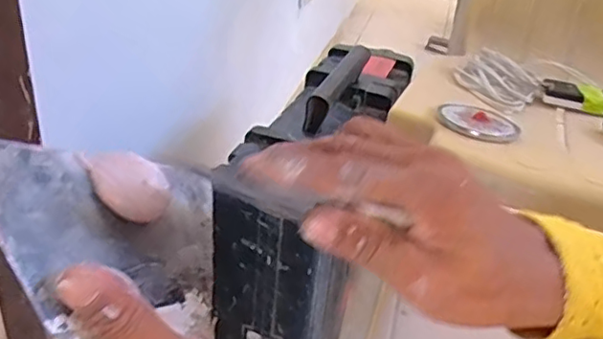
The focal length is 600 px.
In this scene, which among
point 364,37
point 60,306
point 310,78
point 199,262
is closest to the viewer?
point 60,306

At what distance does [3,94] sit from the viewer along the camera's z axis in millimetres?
368

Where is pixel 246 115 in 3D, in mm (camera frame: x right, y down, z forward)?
(-186, -182, 2012)

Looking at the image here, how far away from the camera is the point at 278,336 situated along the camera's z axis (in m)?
0.68

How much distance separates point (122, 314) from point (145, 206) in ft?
0.20

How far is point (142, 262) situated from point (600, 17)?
89.6cm

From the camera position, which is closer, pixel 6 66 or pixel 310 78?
pixel 6 66

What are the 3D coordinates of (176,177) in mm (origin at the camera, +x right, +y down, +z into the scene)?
(-68, 4, 326)

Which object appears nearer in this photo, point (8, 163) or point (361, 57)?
point (8, 163)

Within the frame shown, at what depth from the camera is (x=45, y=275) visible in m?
0.24

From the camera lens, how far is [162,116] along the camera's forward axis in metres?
2.10

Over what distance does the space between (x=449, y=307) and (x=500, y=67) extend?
65.0cm

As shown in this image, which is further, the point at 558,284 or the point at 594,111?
the point at 594,111

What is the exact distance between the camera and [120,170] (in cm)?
27.9

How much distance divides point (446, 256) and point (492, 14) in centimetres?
77.7

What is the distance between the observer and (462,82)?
2.725 ft

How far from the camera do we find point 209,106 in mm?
2058

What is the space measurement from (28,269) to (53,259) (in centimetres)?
1.1

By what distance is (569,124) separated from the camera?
0.79 m

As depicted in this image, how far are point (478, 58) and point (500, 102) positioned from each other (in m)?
0.08

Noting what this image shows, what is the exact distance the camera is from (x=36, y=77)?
178.6 cm

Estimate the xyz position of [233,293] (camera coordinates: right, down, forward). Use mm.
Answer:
(-77, 139, 669)

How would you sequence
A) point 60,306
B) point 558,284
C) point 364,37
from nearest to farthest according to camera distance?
1. point 60,306
2. point 558,284
3. point 364,37
